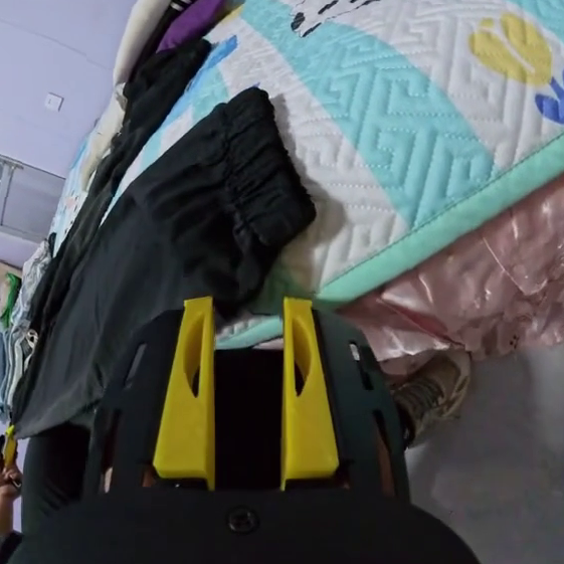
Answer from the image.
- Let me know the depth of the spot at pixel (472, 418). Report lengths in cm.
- 49.3 centimeters
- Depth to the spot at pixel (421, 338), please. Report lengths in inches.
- 8.4 inches
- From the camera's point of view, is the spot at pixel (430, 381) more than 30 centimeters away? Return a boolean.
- True
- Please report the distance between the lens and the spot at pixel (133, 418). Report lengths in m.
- 0.063 meters
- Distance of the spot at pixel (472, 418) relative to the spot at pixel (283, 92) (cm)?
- 66.2 centimeters
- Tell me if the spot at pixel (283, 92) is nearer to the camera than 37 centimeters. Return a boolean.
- True
